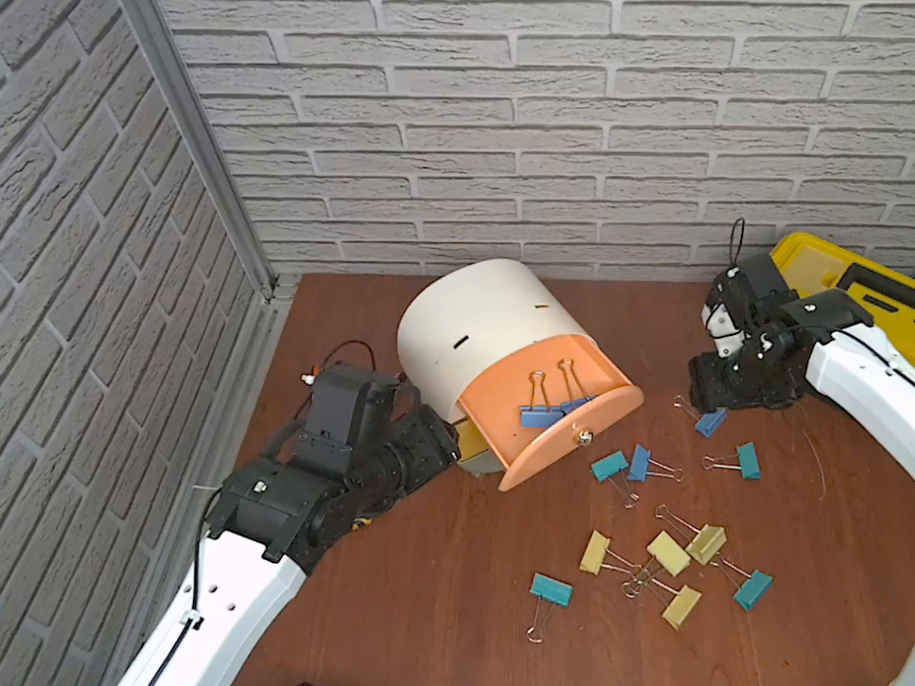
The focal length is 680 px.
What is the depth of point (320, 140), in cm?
104.7
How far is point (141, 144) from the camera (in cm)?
90.8
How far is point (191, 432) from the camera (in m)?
1.037
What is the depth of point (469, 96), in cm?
99.7
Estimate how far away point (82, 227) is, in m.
0.786
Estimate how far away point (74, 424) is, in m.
0.775
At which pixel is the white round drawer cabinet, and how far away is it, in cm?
(475, 313), 90.3 cm
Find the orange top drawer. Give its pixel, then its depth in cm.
(495, 406), 84.3 cm
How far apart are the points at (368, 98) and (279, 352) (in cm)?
43.5
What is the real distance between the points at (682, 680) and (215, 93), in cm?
101.3
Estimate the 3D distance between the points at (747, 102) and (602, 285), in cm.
39.5
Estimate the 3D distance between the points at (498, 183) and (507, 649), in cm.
69.4
